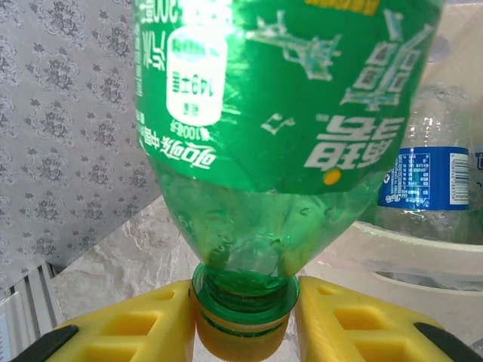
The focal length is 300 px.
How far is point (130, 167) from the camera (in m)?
0.65
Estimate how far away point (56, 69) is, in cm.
47.9
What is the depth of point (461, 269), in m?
0.14
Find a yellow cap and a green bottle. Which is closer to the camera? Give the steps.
Yellow cap: at (235, 342), depth ~ 8.4 cm
Green bottle: at (272, 109), depth ~ 5.2 cm
Comparison: 5.2 < 8.4
Answer: green bottle
